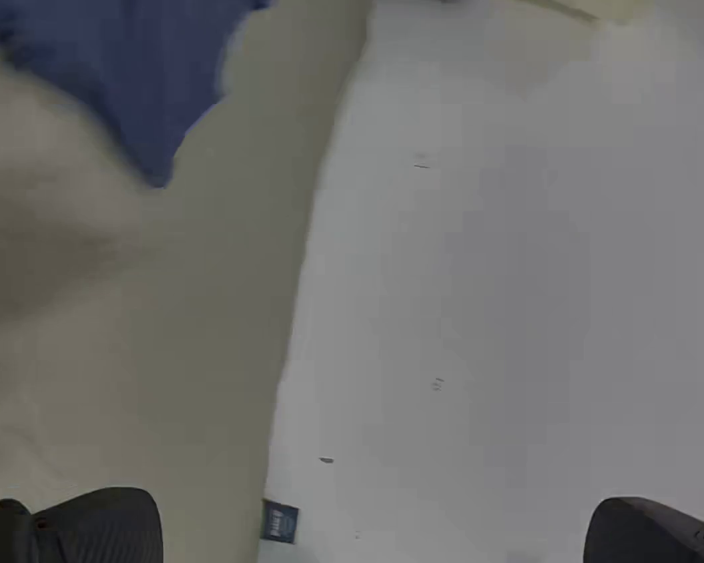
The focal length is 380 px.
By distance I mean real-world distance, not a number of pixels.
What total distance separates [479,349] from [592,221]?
55.1 centimetres

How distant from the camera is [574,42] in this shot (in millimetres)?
1026

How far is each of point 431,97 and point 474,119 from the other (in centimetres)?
15.1

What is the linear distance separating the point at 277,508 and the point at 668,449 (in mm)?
1462

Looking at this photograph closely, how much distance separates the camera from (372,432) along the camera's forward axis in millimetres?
1102

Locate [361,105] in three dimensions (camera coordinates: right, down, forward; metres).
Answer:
(0.022, -0.547, 1.097)

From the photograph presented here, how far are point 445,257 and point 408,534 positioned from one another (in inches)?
36.96

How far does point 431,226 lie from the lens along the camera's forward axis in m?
1.08

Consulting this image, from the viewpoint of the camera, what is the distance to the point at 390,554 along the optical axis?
3.598ft

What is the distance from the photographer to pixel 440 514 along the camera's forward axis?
3.540 ft

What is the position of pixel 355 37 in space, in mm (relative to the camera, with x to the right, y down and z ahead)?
(-1, -663, 895)

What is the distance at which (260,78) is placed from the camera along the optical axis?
1.679 feet

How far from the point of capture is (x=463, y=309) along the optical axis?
3.524ft

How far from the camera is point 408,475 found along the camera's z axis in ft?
3.58

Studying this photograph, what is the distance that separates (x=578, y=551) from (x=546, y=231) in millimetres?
1206

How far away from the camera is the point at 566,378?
1039 mm

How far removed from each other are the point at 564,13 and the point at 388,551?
2005mm

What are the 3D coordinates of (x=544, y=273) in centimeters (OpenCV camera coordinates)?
(58.0, -3.3, 104.8)
